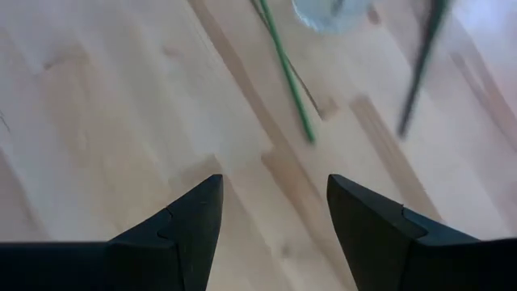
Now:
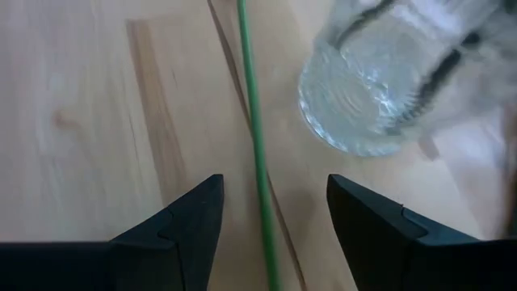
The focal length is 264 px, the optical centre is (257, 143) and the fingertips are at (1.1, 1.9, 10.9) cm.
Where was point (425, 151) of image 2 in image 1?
[371, 17]
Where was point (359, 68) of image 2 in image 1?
out of view
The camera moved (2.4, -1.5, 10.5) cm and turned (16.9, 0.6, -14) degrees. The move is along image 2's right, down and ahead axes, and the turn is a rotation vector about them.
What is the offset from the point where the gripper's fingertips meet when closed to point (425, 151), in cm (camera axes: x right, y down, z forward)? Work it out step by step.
Same point in image 1: (371, 17)
Lens distortion: small
Without the rotation = (371, 17) rotated by (-16.9, -0.6, 14) degrees = (375, 130)
Parallax in x = 375 − 425 = -50 px
Pixels from centre = 375 − 257 = 118 px
Depth = (focal length × move right − pixels from centre × move ahead) / parallax = (264 × 2.4 − 118 × 10.5) / (-50) = (633.6 − 1239) / (-50) = -605.4 / (-50) = 12.1 cm
Right of the camera = (x − centre x) × depth / focal length = (425 − 257) × 12.1 / 264 = 7.7 cm
Down from the camera = (y − centre y) × depth / focal length = (151 − 143) × 12.1 / 264 = 0.4 cm
Offset = (right, down, depth) − fingertips = (7.7, 0.4, 12.1) − (1.1, 1.9, 10.9) = (6.6, -1.5, 1.2) cm
Between the fingers? no
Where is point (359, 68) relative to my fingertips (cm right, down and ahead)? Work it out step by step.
Same point in image 1: out of view, so can't triangulate
Depth ≈ 13.1 cm
Right of the camera = (x − centre x) × depth / focal length = (359 − 257) × 13.1 / 264 = 5.1 cm
Down from the camera = (y − centre y) × depth / focal length = (68 − 143) × 13.1 / 264 = -3.7 cm
Offset = (right, down, depth) − fingertips = (5.1, -3.7, 13.1) − (1.1, 1.9, 10.9) = (4.0, -5.6, 2.2) cm
Between the fingers? no
